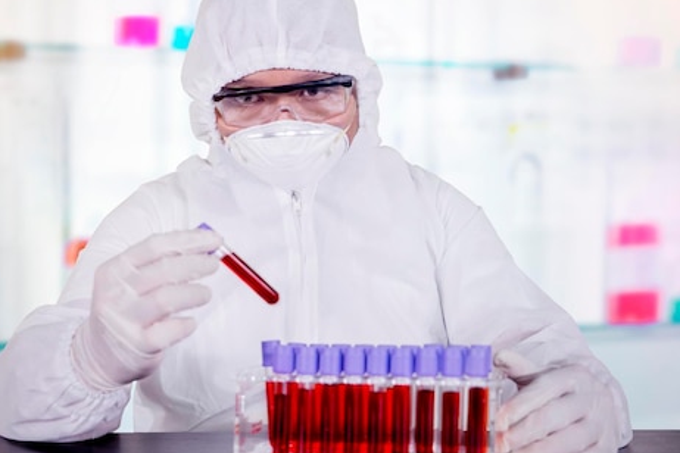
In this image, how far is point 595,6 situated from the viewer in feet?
8.10

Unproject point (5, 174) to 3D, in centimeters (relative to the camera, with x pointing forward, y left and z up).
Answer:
(226, 76, 12)

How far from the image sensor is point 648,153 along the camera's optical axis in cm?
247

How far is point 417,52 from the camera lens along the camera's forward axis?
7.95ft

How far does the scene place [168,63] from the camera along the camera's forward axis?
2.35m

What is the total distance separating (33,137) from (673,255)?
1546mm

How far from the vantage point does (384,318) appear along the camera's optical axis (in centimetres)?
152

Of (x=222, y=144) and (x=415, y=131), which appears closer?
(x=222, y=144)

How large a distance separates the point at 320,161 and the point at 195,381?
14.8 inches

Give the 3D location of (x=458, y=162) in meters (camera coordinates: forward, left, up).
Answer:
(2.43, -0.28, 0.15)

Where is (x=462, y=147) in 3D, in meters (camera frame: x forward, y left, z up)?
(2.43, -0.29, 0.19)

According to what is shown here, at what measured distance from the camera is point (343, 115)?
5.02 feet

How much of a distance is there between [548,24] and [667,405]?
3.15 feet

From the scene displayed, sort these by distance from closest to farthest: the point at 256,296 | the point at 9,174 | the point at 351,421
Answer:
the point at 351,421
the point at 256,296
the point at 9,174

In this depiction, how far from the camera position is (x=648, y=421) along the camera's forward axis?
2.45 meters

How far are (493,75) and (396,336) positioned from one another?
3.61 feet

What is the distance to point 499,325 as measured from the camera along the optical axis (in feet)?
4.74

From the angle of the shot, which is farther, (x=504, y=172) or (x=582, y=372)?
(x=504, y=172)

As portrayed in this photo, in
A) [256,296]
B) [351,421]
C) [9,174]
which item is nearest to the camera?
[351,421]

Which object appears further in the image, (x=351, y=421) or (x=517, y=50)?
(x=517, y=50)

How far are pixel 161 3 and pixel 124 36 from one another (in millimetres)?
117

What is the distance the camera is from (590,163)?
96.5 inches

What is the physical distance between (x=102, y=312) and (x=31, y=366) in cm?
16
